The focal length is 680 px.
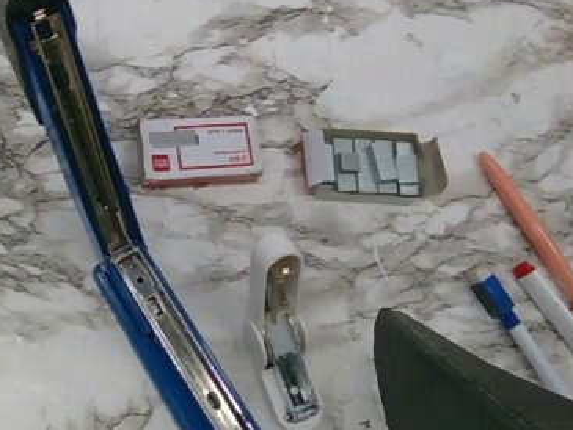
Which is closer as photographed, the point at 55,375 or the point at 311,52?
the point at 55,375

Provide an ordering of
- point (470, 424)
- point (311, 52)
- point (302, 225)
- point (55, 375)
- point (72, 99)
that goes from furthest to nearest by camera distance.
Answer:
point (311, 52), point (302, 225), point (55, 375), point (72, 99), point (470, 424)

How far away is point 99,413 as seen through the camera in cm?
34.0

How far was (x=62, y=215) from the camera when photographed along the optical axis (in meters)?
0.364

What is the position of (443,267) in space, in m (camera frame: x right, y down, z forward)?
(0.093, 0.032, 0.425)

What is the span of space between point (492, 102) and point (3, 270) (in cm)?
32.9

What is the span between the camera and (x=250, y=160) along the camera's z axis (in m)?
0.389

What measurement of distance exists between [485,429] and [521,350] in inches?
13.80

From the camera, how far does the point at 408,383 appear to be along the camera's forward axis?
0.128m

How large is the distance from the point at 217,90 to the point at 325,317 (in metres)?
0.151

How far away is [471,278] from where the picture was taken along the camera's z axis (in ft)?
1.400

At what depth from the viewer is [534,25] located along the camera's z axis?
50.4 cm

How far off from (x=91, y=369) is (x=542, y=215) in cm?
29.8

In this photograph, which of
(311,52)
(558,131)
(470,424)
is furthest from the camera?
(558,131)

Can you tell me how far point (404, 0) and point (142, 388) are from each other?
0.309 m

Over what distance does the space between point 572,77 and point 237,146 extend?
0.255 meters

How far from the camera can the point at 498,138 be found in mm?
465

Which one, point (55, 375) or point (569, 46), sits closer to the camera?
point (55, 375)

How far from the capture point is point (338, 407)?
0.380 metres

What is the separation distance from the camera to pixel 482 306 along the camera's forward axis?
0.425m

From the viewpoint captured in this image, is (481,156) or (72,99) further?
(481,156)

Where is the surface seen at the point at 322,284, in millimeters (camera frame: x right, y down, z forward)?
(20, 41, 398)

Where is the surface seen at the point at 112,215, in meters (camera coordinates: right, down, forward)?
(-0.085, 0.000, 0.323)
